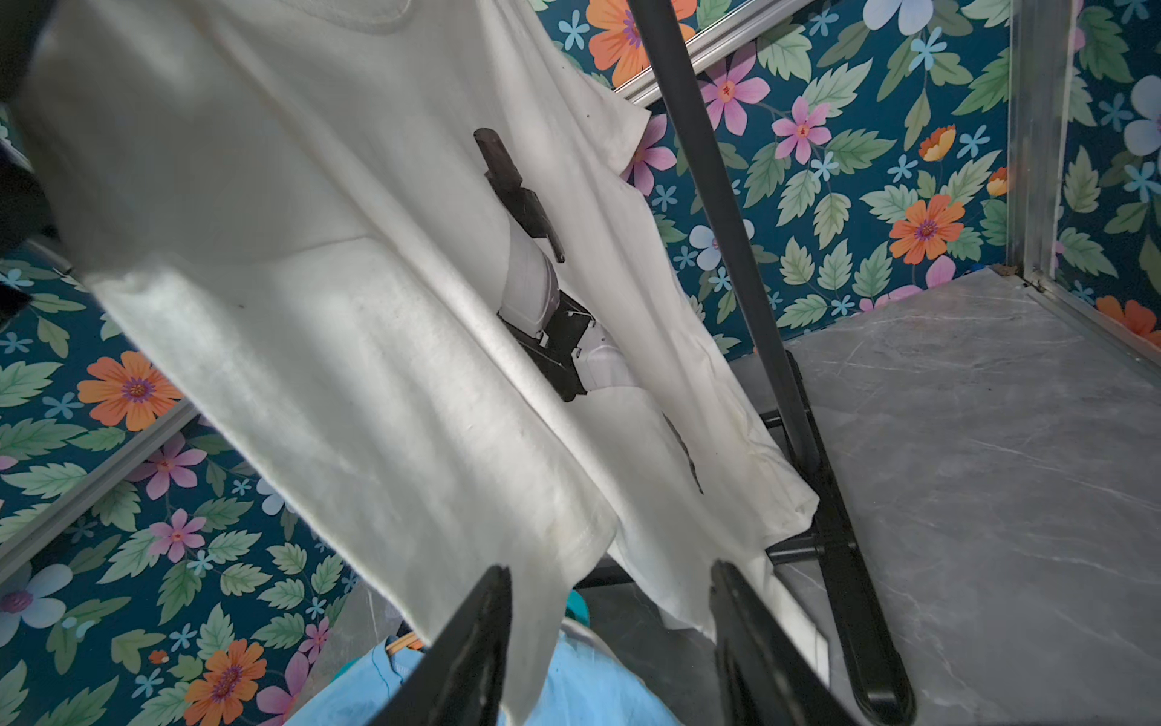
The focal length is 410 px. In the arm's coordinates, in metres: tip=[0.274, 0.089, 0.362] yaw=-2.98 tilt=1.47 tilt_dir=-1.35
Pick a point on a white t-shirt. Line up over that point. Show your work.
White t-shirt: pixel (326, 264)
Going straight down, the gripper lands: below the image
Offset right in the image ≈ -0.064 m
Offset up in the image ≈ 0.085 m
Image right, in the arm's axes = (cos(yaw), sin(yaw)) = (cos(-2.98), sin(-2.98)) = (-0.987, -0.161)
Image up, in the arm's axes = (-sin(yaw), cos(yaw)) = (0.161, -0.987)
Move = offset right * image right + offset up * image up = -0.064 * (-0.987, -0.161) + 0.085 * (0.161, -0.987) = (0.077, -0.074) m
Goal = tip + move = (0.274, 0.089) + (0.077, -0.074) = (0.351, 0.015) m
Length of the move = sqrt(0.077^2 + (-0.074)^2) = 0.107 m
Lined up before the move (within 0.02 m)? 0.107 >= 0.02, so no
